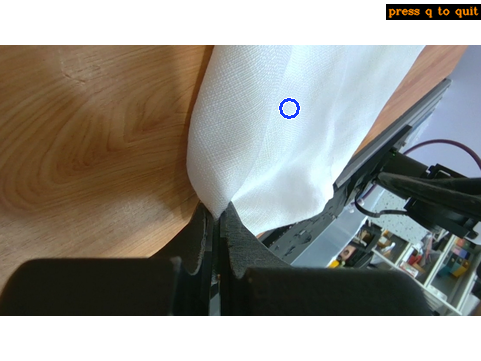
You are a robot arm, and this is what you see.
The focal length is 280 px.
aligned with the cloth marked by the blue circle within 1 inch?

no

